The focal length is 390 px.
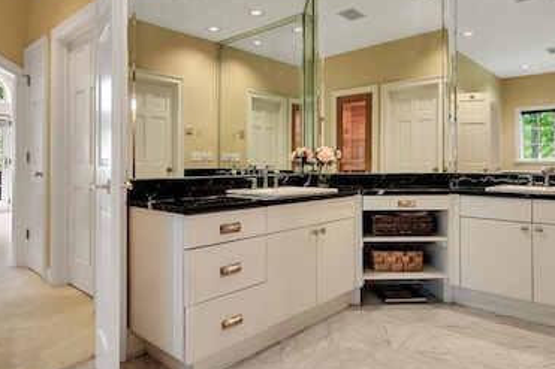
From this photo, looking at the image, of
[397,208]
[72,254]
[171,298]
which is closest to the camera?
[171,298]

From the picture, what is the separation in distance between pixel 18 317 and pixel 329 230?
6.88 ft

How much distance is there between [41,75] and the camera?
137 inches

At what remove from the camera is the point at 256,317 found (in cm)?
203

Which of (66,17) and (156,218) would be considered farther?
(66,17)

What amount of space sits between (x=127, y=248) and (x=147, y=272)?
0.75 ft

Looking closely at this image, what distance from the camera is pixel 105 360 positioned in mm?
1646

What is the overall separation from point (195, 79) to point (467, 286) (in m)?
2.28

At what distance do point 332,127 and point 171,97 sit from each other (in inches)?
58.2

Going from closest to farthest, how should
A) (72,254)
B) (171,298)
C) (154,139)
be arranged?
(171,298) → (154,139) → (72,254)

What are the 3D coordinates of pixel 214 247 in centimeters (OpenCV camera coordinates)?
(-29, 28, 182)

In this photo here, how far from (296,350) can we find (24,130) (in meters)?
3.26

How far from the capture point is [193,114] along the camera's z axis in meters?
2.40

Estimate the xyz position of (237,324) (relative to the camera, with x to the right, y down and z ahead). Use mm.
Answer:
(-193, 666, 1940)

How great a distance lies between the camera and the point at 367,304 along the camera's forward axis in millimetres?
2837

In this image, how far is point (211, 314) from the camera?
1840mm

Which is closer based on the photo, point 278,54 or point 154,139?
point 154,139

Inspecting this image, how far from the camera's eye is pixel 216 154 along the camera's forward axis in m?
2.54

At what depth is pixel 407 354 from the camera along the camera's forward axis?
211 centimetres

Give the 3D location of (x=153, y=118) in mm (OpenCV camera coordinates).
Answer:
(-700, -378, 2190)

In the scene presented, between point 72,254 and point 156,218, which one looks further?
point 72,254

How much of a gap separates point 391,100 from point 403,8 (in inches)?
31.9

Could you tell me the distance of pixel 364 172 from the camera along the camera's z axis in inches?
129
